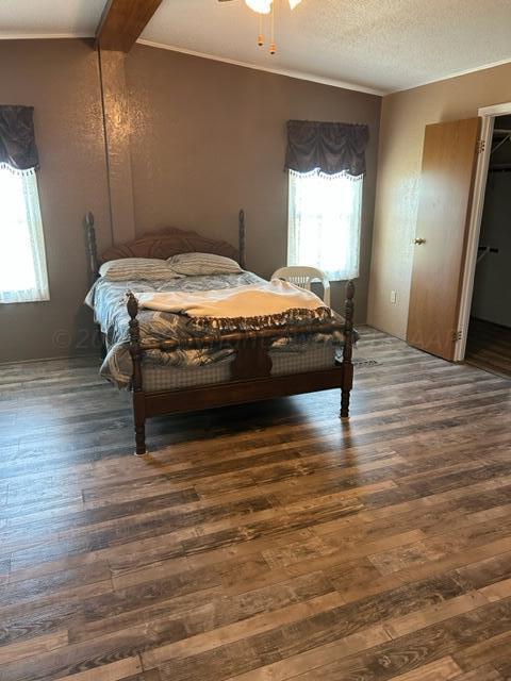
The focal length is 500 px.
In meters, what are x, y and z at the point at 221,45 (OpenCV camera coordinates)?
(-0.26, -2.33, 3.96)

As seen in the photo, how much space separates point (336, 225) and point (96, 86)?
2.52 m

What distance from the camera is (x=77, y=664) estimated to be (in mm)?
1587

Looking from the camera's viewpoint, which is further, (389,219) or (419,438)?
(389,219)

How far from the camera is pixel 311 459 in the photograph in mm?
2779

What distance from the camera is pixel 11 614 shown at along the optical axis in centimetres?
177

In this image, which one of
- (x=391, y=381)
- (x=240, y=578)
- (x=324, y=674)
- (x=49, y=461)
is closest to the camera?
(x=324, y=674)

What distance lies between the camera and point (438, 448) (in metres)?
2.90

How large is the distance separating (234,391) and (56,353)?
222 centimetres

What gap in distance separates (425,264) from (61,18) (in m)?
3.43

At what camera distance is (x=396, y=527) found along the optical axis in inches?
87.7

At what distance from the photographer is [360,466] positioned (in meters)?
2.71

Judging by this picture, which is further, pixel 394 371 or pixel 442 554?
pixel 394 371

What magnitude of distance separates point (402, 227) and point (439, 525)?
10.9 ft

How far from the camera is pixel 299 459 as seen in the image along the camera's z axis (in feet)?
9.11

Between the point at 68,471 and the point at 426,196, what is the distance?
362 cm

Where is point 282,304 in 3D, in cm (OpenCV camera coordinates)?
(16, -22, 303)

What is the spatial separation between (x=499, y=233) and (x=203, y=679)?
17.4 feet

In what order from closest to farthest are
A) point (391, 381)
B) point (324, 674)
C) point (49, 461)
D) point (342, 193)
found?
1. point (324, 674)
2. point (49, 461)
3. point (391, 381)
4. point (342, 193)

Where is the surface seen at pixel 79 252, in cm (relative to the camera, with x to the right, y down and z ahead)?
(-151, -75, 431)

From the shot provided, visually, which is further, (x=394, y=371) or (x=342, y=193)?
(x=342, y=193)

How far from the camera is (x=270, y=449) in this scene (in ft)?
9.45

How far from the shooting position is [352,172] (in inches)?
196
